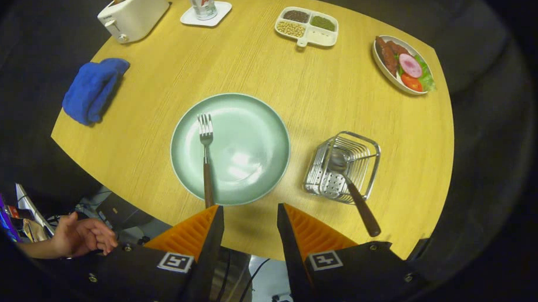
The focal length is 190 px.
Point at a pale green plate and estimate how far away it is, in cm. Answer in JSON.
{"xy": [248, 113], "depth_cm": 34.4}
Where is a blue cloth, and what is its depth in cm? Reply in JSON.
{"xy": [94, 88], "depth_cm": 30.5}
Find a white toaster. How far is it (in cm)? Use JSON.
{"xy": [134, 10], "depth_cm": 33.8}
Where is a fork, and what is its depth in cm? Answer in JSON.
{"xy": [206, 160], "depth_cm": 31.7}
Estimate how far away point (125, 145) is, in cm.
34.9
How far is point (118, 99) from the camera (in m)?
0.39
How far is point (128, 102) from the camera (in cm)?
37.9
